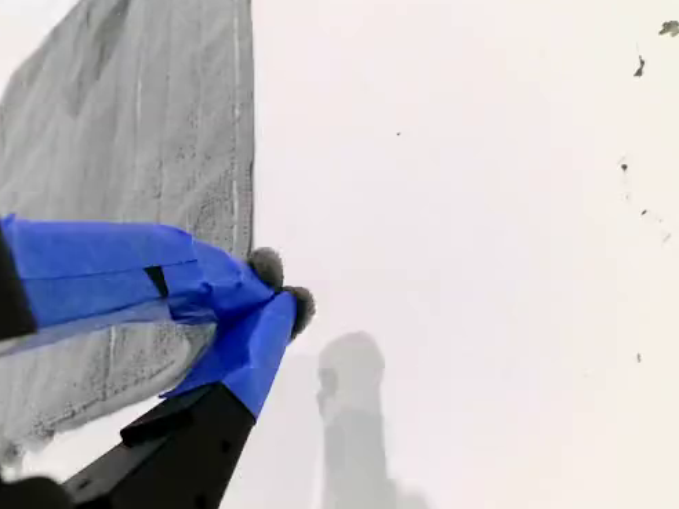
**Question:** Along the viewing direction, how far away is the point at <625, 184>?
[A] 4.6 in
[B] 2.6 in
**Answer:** A

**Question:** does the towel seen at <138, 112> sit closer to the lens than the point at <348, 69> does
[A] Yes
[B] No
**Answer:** B

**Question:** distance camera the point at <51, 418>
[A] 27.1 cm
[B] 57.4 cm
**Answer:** A

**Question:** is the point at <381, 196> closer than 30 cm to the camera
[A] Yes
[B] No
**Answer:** A

